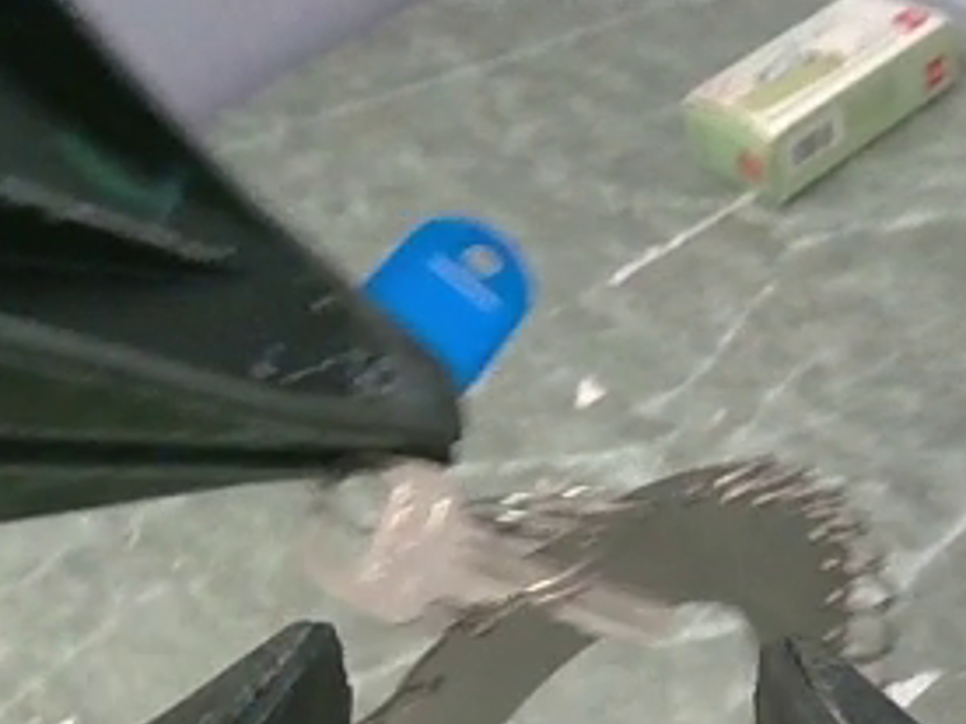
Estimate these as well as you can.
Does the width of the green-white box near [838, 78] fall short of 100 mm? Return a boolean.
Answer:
true
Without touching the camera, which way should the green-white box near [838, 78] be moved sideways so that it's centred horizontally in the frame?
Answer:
left
